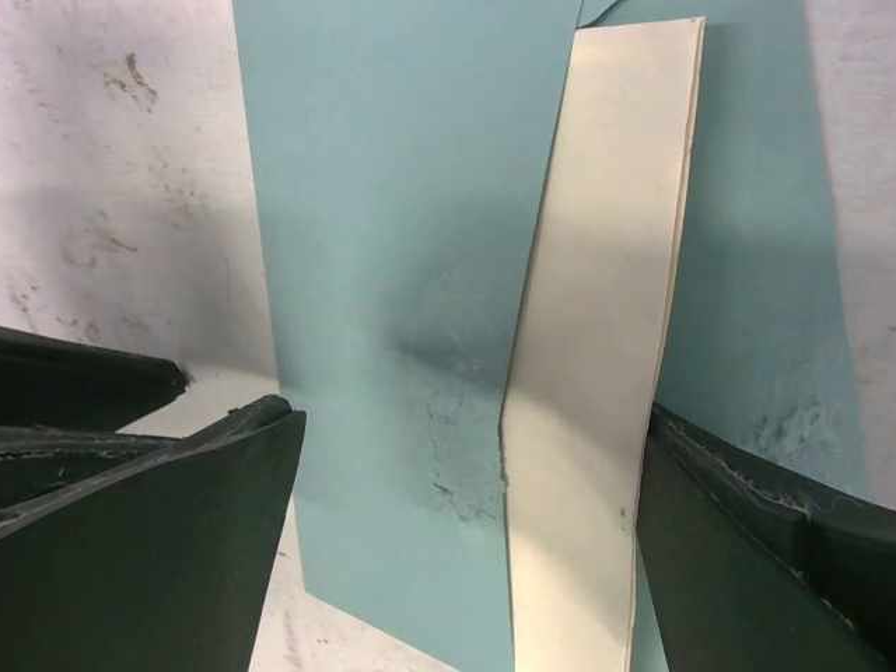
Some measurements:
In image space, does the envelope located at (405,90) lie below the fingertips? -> No.
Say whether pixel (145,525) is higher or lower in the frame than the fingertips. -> Lower.
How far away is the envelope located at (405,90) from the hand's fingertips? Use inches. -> 3.1 inches.
